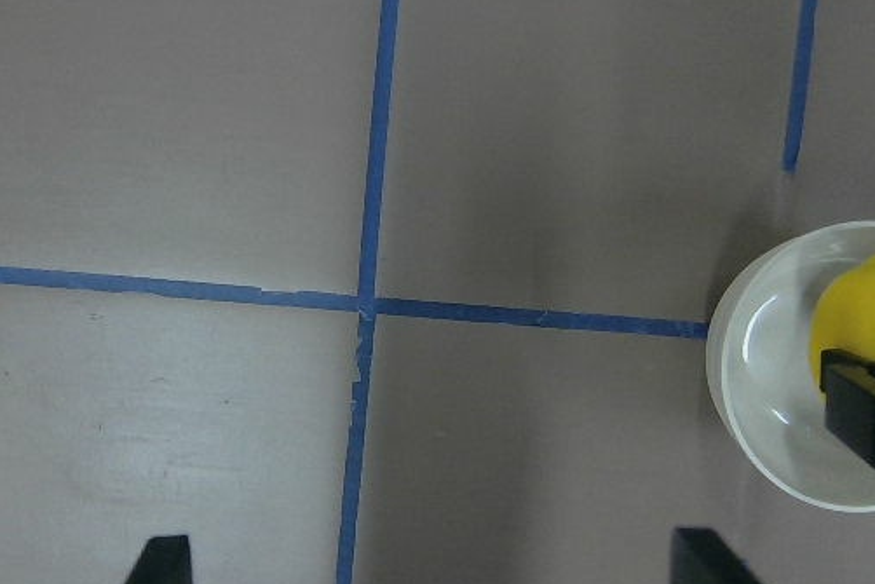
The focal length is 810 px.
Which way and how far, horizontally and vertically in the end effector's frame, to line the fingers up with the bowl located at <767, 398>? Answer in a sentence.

The sideways and vertical offset from the gripper's axis to the bowl located at <767, 398> is 224 mm right and 59 mm down.

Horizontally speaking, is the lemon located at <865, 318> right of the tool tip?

Yep

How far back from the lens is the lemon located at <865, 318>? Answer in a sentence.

The distance from the camera to the lemon located at <865, 318> is 388 mm.

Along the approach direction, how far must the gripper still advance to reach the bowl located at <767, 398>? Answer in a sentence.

The approach-axis offset between the TCP and the bowl located at <767, 398> is 315 mm.

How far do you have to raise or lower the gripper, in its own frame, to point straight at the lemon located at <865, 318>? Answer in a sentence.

From the hand camera's perspective, the lemon located at <865, 318> is offset from the gripper centerline by 4 mm up.

